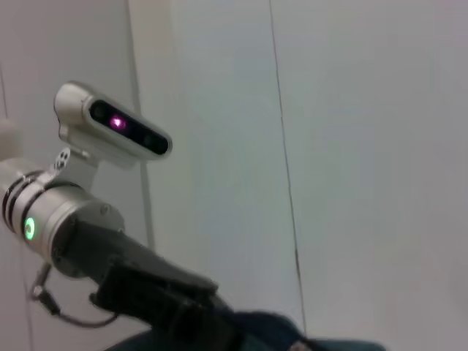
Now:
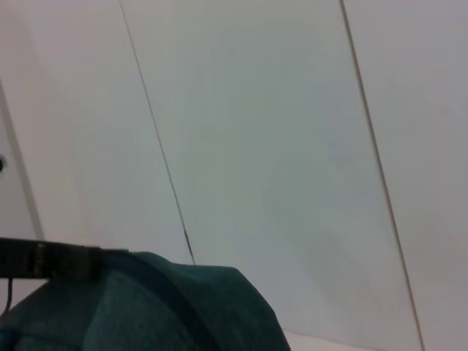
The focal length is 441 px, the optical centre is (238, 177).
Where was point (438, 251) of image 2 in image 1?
out of view
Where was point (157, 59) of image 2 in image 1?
[300, 63]
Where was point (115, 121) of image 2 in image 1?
[243, 121]
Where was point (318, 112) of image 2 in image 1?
out of view
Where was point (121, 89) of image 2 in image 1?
[254, 89]
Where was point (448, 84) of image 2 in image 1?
out of view
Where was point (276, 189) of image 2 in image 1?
[421, 225]
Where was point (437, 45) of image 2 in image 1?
out of view
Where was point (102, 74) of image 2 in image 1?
[237, 72]
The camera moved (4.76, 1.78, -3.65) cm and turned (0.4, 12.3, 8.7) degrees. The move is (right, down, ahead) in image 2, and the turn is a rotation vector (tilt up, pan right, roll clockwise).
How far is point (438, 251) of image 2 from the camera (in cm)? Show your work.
Match in image 1: out of view, so can't triangulate
Depth ≈ 41.5 cm
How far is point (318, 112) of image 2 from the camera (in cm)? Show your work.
Match in image 1: out of view, so can't triangulate
Depth ≈ 47.5 cm
